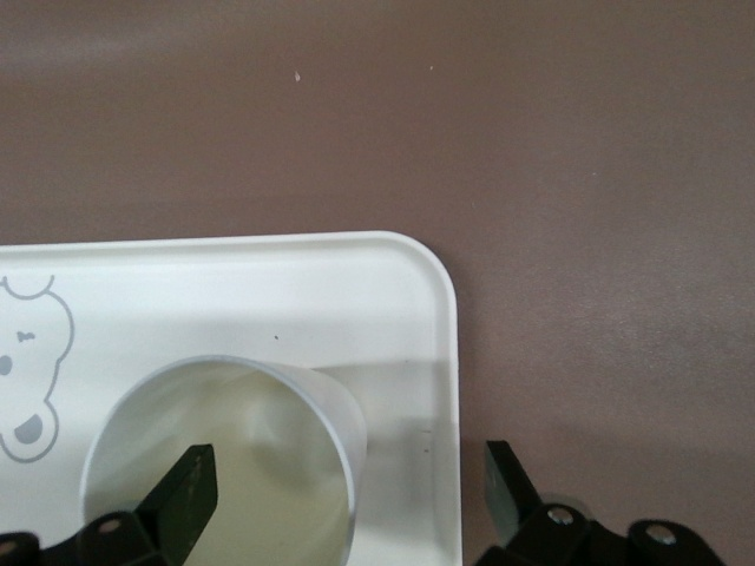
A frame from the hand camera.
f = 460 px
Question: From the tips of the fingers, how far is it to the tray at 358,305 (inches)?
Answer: 2.5 in

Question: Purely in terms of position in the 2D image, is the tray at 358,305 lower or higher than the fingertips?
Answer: higher

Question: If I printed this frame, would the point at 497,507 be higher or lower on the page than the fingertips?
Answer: lower

